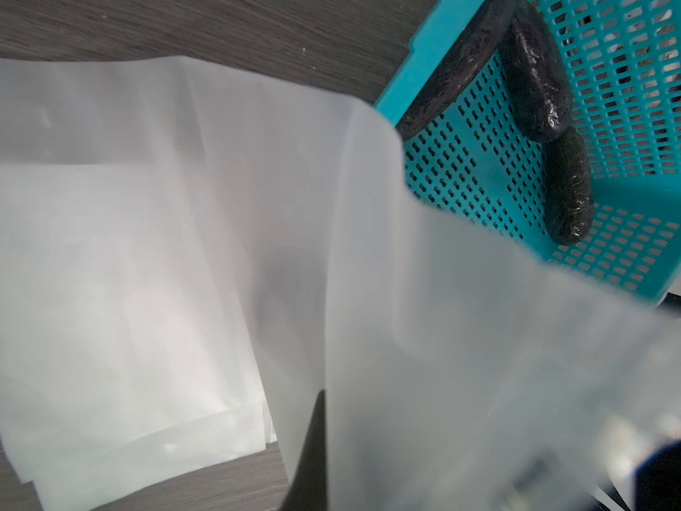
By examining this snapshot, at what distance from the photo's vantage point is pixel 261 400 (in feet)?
0.860

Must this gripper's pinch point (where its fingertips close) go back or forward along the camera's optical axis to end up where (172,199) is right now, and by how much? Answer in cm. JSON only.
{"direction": "forward", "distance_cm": 8.9}

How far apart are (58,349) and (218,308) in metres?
0.100

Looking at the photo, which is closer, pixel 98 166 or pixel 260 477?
pixel 98 166

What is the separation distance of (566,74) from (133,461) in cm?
49.8

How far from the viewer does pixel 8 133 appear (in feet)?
0.483

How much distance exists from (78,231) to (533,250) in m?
0.441

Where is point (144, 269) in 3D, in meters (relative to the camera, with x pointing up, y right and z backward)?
(-0.009, -0.134, -0.190)

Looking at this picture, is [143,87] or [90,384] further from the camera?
[90,384]

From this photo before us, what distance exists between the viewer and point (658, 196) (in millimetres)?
320

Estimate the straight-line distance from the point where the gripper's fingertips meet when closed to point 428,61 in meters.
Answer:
0.133

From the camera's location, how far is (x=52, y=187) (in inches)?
6.30

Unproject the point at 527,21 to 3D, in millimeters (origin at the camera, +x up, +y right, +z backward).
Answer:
(174, 148, -225)

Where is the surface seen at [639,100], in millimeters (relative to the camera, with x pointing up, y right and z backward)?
(131, 268, -260)

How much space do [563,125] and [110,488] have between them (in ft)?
1.586

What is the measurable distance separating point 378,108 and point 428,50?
3.2 cm

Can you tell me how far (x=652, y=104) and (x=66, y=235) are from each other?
1.531ft

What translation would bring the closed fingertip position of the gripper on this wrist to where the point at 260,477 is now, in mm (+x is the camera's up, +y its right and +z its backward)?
(-161, -77, -194)

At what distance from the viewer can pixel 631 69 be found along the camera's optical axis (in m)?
0.246

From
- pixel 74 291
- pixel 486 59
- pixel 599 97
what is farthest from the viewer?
pixel 599 97

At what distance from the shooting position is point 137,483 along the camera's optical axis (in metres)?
0.233

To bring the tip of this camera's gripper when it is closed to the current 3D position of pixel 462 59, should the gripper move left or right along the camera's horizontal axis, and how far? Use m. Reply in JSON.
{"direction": "right", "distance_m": 0.089}

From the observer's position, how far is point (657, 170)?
11.92 inches

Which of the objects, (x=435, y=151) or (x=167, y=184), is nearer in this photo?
(x=167, y=184)

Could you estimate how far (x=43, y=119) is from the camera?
0.151 meters

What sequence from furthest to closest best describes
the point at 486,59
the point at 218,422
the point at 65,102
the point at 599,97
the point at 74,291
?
the point at 599,97 > the point at 218,422 > the point at 486,59 > the point at 74,291 > the point at 65,102

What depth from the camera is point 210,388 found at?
0.775 ft
